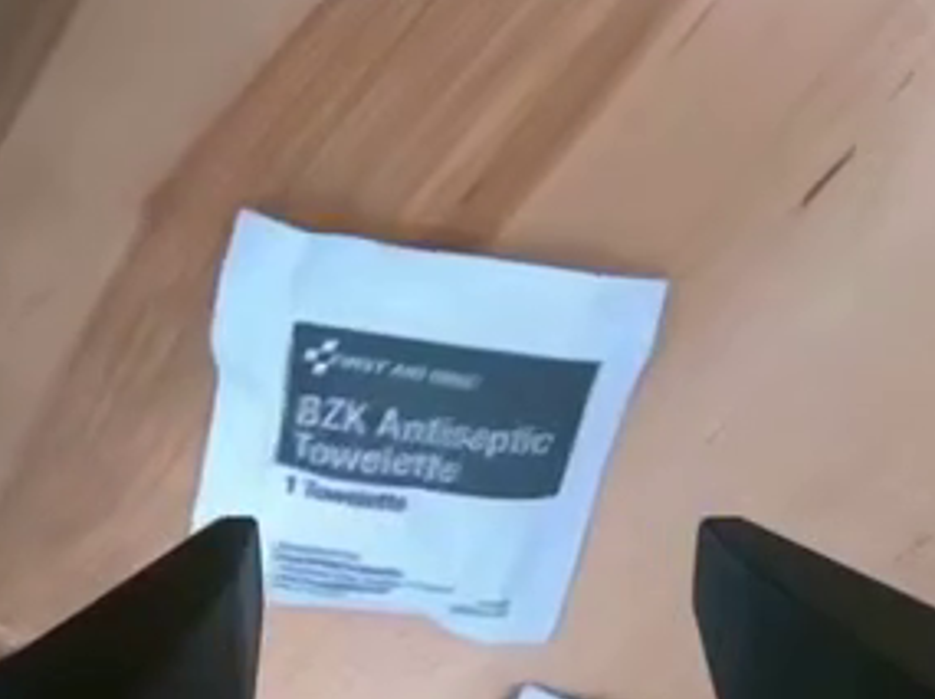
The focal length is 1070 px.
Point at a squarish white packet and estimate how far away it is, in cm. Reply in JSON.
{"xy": [424, 365], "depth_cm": 12.8}
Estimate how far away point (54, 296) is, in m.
0.12
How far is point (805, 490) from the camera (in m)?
0.14
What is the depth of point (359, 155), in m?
0.12
